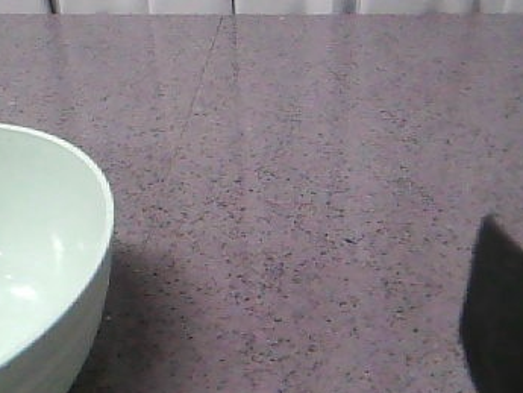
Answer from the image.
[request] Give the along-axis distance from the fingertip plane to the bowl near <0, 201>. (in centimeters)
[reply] Roughly 26.7 cm ahead of the tips.
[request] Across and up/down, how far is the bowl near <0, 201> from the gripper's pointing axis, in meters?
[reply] Go 0.114 m to the left and 0.123 m down.
